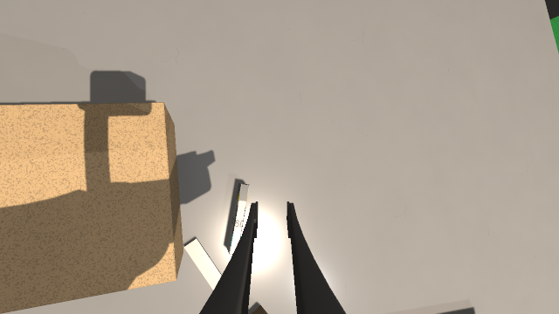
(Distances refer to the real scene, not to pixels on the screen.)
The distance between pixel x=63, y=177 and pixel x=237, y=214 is 0.155 m.
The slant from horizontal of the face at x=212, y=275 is 0 degrees.
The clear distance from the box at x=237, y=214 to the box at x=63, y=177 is 0.047 m.
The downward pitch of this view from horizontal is 73 degrees.
